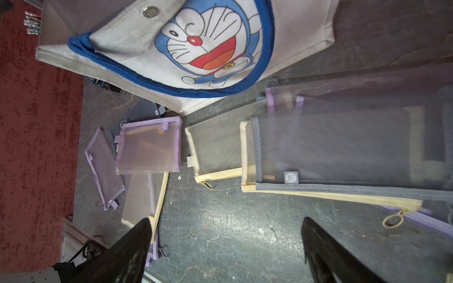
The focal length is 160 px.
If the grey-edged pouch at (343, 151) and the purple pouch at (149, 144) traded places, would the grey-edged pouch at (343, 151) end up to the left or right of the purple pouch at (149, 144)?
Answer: left
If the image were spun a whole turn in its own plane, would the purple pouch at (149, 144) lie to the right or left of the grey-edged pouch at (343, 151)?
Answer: left
